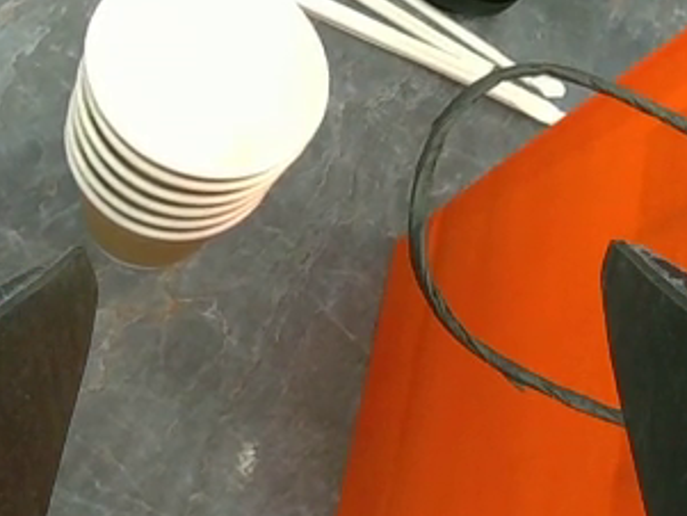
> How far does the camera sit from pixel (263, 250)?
471 millimeters
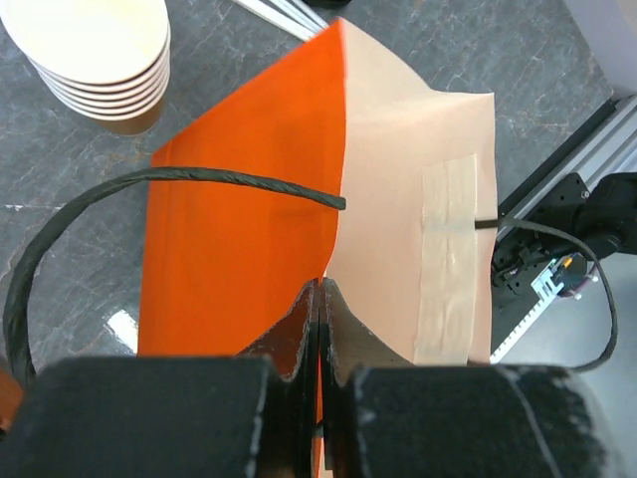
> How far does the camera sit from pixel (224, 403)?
32 millimeters
